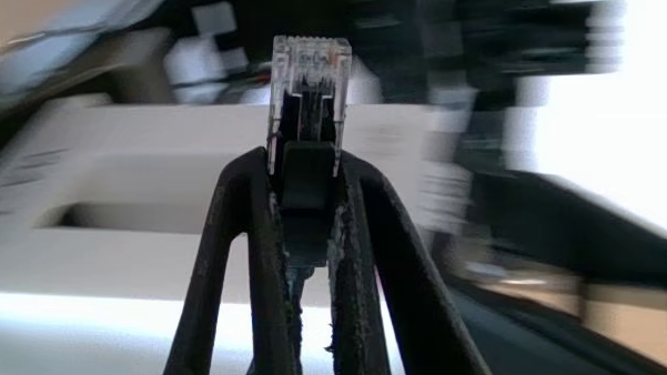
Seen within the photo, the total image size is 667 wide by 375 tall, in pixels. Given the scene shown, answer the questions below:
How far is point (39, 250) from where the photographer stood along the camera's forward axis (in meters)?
0.333

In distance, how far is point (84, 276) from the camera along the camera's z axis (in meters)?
0.314

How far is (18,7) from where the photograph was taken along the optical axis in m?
0.365

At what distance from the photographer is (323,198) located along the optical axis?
0.129 metres

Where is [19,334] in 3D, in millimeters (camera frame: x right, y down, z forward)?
(-151, 71, 330)

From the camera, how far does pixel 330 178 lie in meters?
0.128

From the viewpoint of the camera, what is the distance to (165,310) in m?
0.300

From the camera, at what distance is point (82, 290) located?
308mm

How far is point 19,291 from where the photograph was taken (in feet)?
1.028

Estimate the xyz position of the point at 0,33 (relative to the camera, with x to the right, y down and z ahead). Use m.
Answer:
(-0.170, -0.079, 0.352)

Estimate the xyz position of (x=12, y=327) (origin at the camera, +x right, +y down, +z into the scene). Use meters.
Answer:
(-0.153, 0.067, 0.327)

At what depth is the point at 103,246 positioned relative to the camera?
32.9cm
